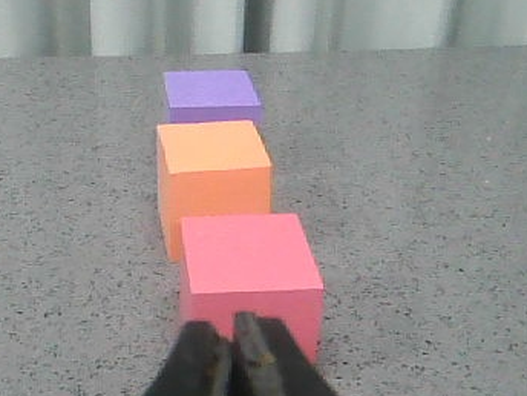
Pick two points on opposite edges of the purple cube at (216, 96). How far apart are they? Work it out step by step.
True span: about 6.1 cm
Edge pixels: (167, 96), (258, 96)
Span in the image = 258 - 167 = 91 px
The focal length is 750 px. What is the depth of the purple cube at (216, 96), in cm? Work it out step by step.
Depth = focal length * true span / span in the image = 750 * 6.1 / 91 = 50.3 cm
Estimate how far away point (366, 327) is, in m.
0.40
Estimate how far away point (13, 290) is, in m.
0.41
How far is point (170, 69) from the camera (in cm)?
69.7
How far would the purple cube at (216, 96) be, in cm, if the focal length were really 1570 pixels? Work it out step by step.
Depth = focal length * true span / span in the image = 1570 * 6.1 / 91 = 105.2 cm
